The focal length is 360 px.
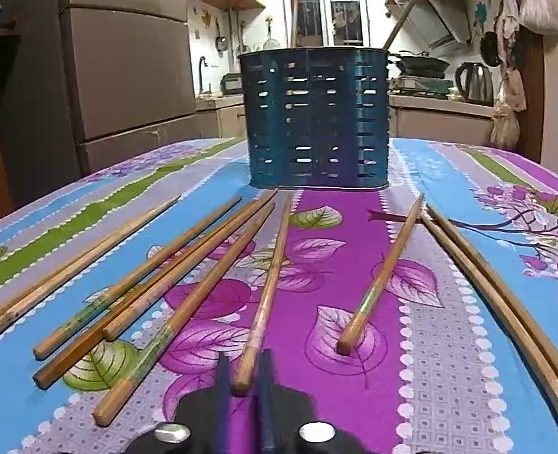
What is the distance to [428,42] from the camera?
91.58 inches

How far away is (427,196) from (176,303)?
26.0cm

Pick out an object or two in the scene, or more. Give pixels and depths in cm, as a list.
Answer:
- kettle (476, 82): 145.1 cm
- blue slotted utensil holder (317, 119): 33.9 cm
- floral striped tablecloth (449, 397): 11.1 cm

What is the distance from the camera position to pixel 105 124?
2.678 ft

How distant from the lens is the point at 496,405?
0.103 metres

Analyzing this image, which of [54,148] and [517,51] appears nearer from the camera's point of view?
[54,148]

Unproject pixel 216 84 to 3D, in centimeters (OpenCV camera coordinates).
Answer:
(-50.8, -122.7, 291.9)

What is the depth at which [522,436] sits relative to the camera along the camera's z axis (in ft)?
0.287

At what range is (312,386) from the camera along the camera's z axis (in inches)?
4.80

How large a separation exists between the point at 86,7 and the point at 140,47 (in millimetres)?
228

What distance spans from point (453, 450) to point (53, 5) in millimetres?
1027

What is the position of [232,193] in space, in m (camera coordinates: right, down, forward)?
(-0.046, -0.033, 0.359)

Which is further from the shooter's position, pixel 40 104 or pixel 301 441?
pixel 40 104

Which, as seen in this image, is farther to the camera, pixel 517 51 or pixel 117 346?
pixel 517 51

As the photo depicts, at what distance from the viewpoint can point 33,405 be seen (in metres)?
0.106

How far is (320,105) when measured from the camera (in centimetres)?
33.3

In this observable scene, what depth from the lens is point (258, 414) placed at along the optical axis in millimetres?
102

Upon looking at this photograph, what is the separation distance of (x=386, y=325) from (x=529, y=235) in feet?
0.587
